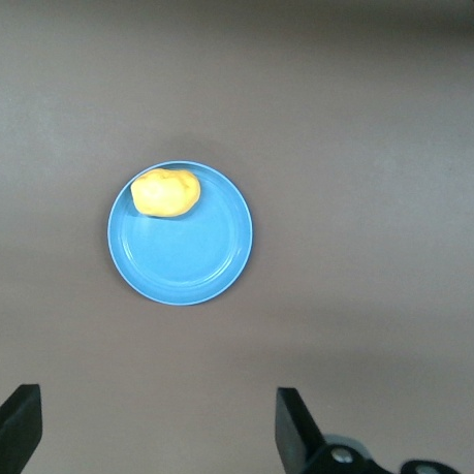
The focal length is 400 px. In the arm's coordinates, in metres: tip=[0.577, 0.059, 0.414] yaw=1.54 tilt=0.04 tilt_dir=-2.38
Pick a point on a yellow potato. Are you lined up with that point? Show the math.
Yellow potato: at (163, 191)
Going straight down, the gripper lands at: (185, 265)
Error right in the picture ≈ -0.026 m
Error up in the picture ≈ 0.101 m
Picture right, in the arm's axes = (cos(yaw), sin(yaw)) = (cos(1.54), sin(1.54)) = (0.031, 1.000)
Picture up, in the arm's axes = (-sin(yaw), cos(yaw)) = (-1.000, 0.031)
Move = error right × picture right + error up × picture up = -0.026 × (0.031, 1.000) + 0.101 × (-1.000, 0.031) = (-0.102, -0.023) m
Target = tip + move = (0.577, 0.059) + (-0.102, -0.023) = (0.475, 0.036) m
Length of the move = √((-0.102)² + (-0.023)²) = 0.105 m
Lined up (within 0.02 m)? 0.105 ≥ 0.02, so no
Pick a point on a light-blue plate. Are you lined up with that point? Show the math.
Light-blue plate: at (180, 260)
Going straight down, the gripper lands at: (185, 265)
Error right in the picture ≈ -0.008 m
Error up in the picture ≈ 0.007 m
Picture right, in the arm's axes = (cos(yaw), sin(yaw)) = (cos(1.54), sin(1.54)) = (0.031, 1.000)
Picture up, in the arm's axes = (-sin(yaw), cos(yaw)) = (-1.000, 0.031)
Move = error right × picture right + error up × picture up = -0.008 × (0.031, 1.000) + 0.007 × (-1.000, 0.031) = (-0.007, -0.008) m
Target = tip + move = (0.577, 0.059) + (-0.007, -0.008) = (0.570, 0.051) m
Length of the move = √((-0.007)² + (-0.008)²) = 0.011 m
Lined up (within 0.02 m)? 0.011 < 0.02, so yes
